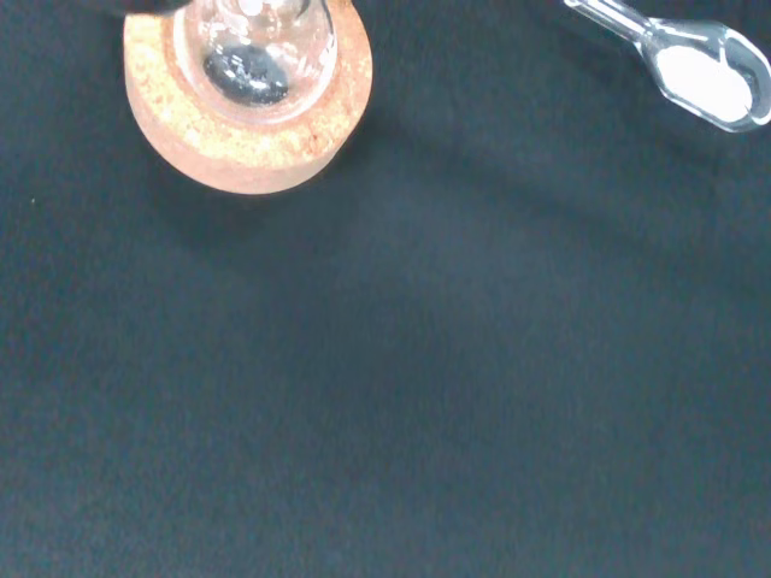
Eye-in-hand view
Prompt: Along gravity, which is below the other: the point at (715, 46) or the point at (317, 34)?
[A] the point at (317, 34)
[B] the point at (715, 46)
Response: B

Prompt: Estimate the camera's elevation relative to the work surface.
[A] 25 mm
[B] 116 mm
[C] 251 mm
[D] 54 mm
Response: C

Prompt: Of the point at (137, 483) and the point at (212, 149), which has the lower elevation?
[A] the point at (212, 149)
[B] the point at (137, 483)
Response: B

